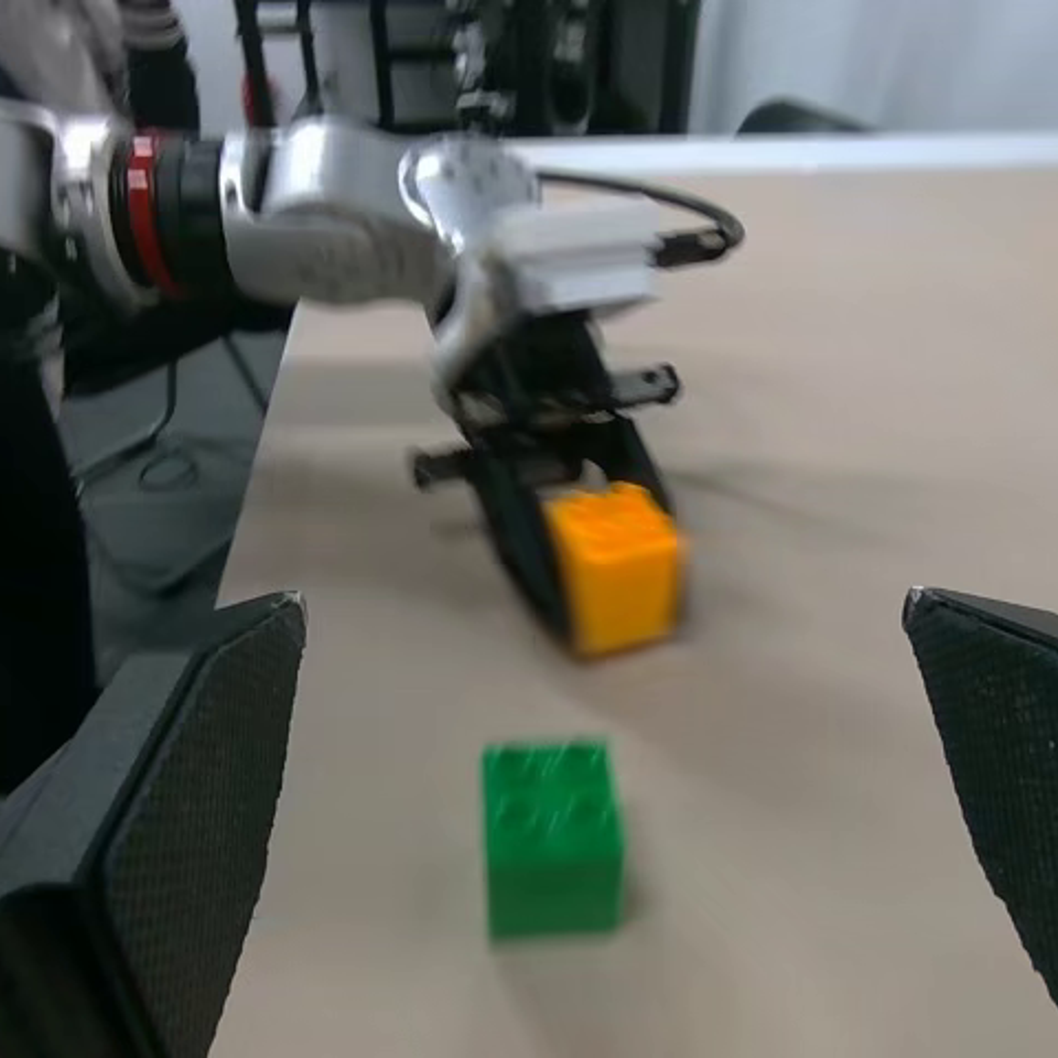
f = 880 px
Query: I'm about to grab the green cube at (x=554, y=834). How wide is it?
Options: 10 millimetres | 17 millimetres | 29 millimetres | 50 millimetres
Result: 29 millimetres
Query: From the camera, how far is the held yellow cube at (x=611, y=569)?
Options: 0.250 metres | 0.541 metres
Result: 0.250 metres
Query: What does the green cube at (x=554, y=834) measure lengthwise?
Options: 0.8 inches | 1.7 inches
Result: 1.7 inches
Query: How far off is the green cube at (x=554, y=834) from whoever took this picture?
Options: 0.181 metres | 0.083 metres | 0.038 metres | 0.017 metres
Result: 0.181 metres
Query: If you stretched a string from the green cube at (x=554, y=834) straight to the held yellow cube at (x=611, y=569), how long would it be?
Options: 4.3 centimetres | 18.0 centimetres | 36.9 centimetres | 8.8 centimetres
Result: 8.8 centimetres
